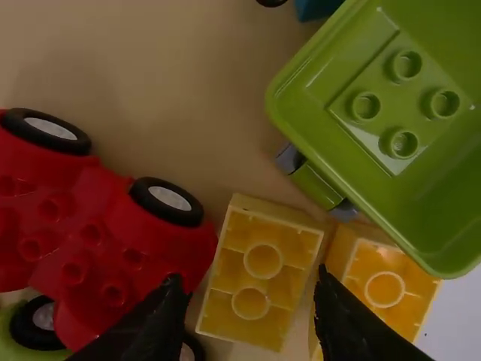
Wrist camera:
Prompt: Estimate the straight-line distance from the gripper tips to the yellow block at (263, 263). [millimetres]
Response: I estimate 10 mm.

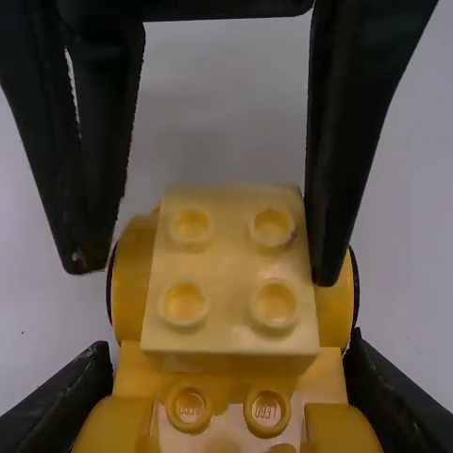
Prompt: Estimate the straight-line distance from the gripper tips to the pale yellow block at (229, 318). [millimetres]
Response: I estimate 32 mm.

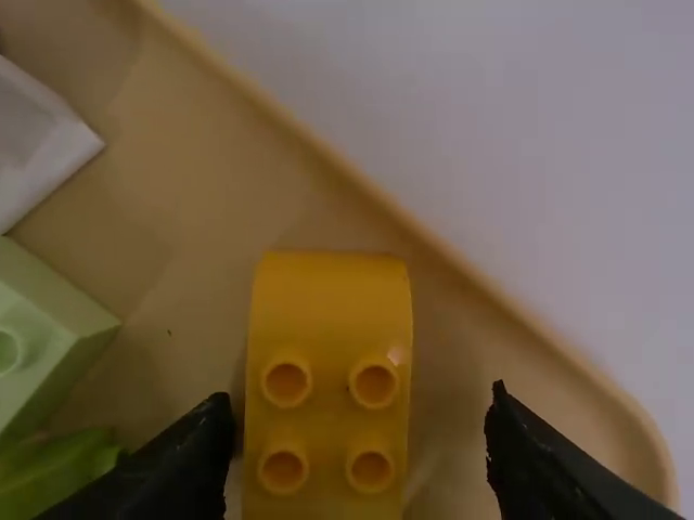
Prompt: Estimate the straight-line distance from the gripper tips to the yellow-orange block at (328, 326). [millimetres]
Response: I estimate 27 mm.

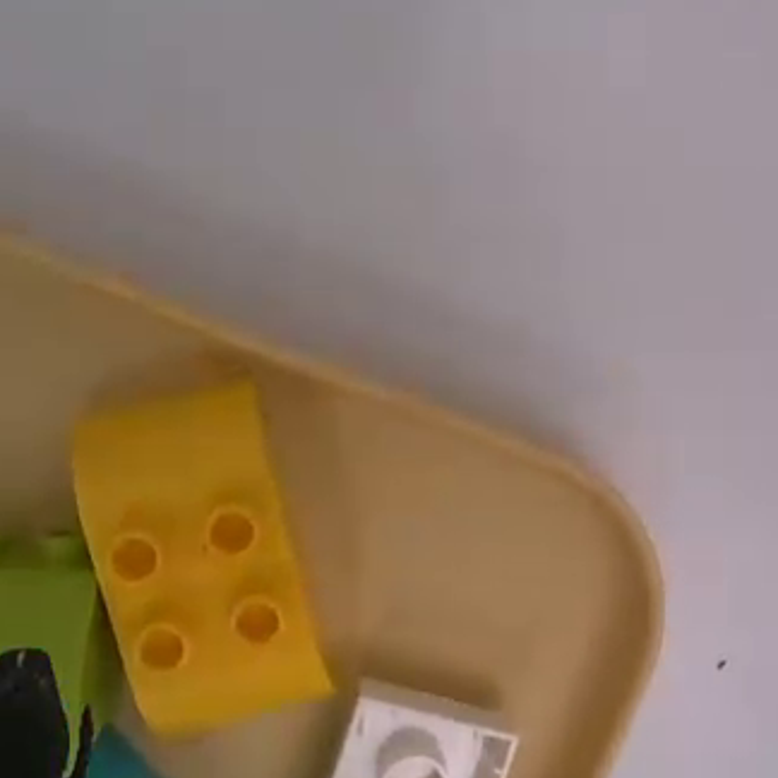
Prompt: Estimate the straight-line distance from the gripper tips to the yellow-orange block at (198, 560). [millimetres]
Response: I estimate 85 mm.

